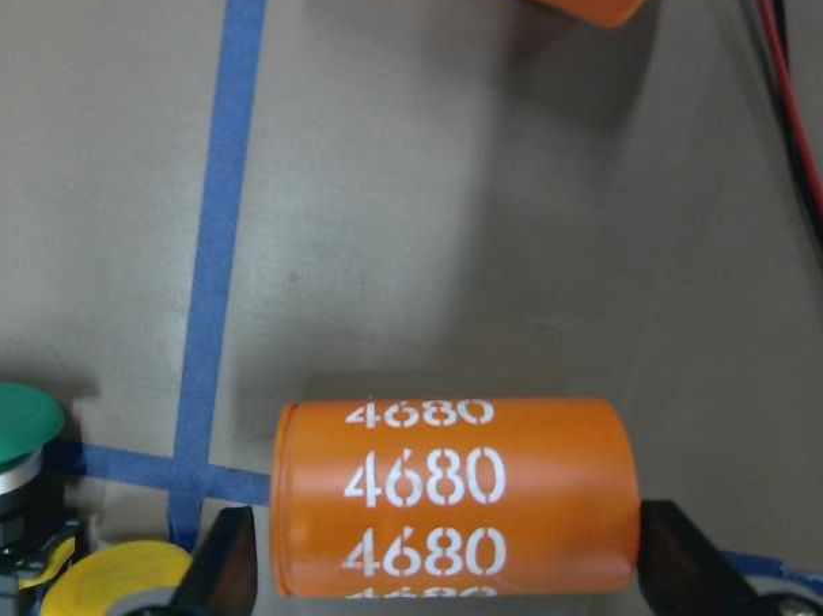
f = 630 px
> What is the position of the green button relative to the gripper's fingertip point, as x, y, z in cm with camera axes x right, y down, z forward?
(-10.8, -2.6, -0.6)
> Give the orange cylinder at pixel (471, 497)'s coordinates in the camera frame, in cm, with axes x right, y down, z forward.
(1.6, 4.2, 12.9)
